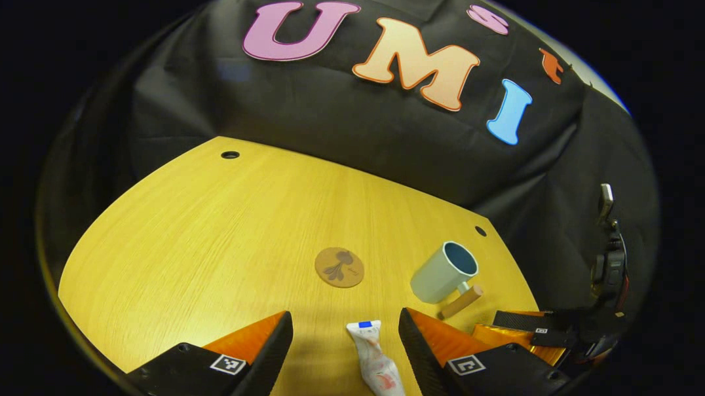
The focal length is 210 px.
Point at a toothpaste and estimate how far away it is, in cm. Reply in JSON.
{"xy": [379, 371], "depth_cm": 19.8}
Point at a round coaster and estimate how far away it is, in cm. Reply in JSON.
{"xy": [338, 264], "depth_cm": 33.7}
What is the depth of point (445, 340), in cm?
9.5
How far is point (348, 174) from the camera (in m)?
0.620
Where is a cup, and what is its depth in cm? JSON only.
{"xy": [443, 276], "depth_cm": 28.8}
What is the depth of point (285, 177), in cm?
49.4
